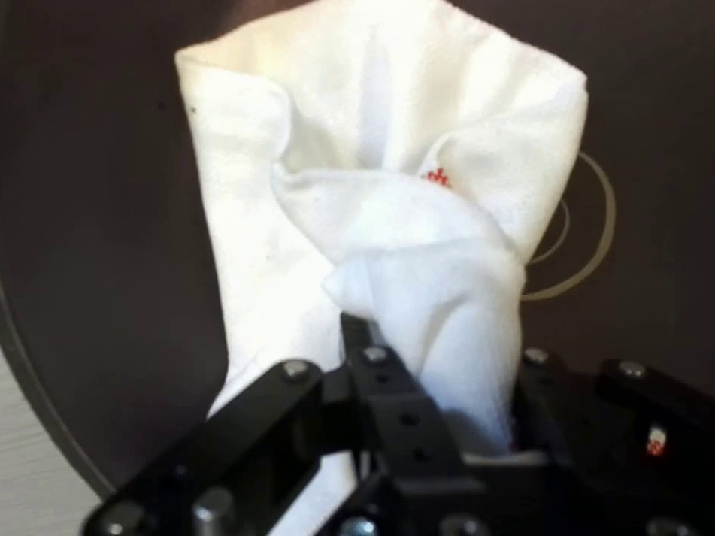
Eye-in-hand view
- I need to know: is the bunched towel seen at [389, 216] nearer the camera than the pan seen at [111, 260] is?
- Yes.
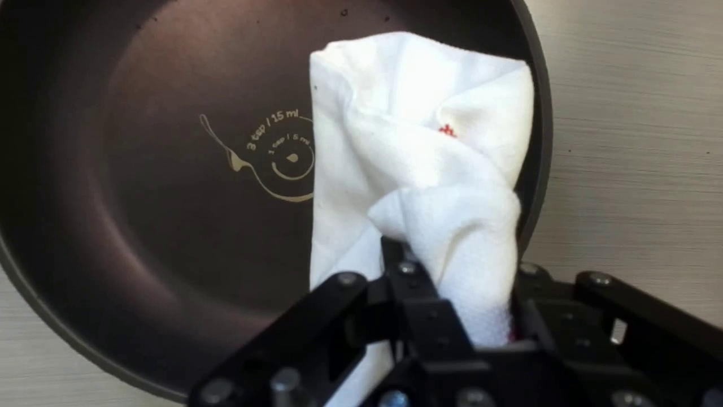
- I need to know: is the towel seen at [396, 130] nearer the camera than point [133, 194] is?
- Yes.
